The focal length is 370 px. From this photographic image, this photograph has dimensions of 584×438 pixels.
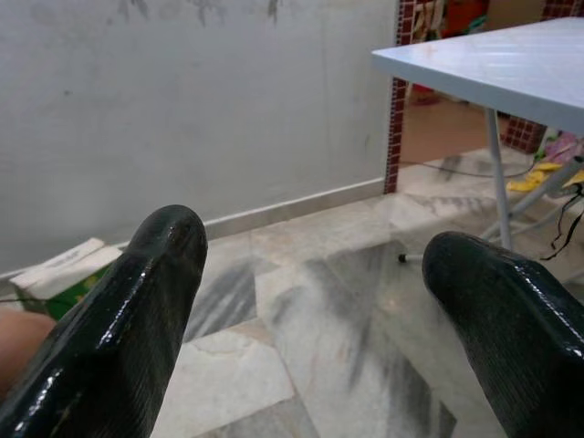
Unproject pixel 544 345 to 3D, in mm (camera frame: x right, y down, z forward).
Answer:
(43, 21, 62)

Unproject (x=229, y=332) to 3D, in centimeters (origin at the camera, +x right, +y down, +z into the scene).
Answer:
(-19.1, 35.6, 115.7)

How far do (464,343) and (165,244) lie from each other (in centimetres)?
7.3

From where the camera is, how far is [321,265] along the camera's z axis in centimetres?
138.6

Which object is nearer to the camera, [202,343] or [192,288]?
[192,288]

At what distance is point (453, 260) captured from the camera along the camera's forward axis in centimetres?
9.3

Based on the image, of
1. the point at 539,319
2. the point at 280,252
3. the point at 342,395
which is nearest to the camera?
the point at 539,319

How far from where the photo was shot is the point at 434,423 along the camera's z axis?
0.887m

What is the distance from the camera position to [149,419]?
7.1 centimetres

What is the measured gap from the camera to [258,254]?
1465 mm

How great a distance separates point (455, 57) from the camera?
2.917 ft

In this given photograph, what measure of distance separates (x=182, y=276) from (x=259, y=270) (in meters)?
1.314

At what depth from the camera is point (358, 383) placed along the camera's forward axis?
3.224ft

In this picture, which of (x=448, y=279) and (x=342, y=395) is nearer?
(x=448, y=279)

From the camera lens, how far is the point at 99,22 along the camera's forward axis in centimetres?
107.4

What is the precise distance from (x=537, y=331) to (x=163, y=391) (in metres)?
0.073

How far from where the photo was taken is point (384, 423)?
0.895 meters

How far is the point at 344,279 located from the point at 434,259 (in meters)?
1.236

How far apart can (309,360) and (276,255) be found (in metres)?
0.491

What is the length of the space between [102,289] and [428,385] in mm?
1069

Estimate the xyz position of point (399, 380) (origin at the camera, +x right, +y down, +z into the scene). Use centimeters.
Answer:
(29.0, 43.2, 98.1)

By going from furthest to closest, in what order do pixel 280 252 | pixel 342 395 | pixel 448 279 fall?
pixel 280 252 → pixel 342 395 → pixel 448 279

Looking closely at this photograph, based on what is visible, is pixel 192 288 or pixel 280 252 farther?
pixel 280 252
